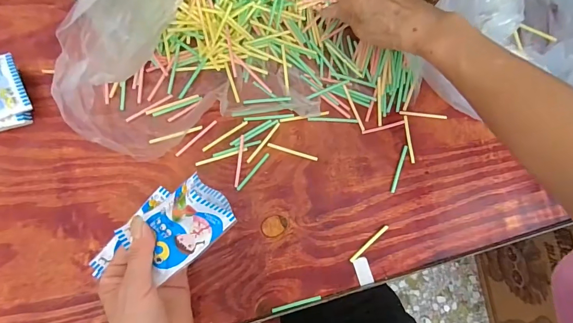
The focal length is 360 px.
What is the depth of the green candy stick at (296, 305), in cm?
40.3
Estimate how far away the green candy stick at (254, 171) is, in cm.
42.1
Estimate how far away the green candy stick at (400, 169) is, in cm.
44.2
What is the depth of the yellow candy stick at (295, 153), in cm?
43.0
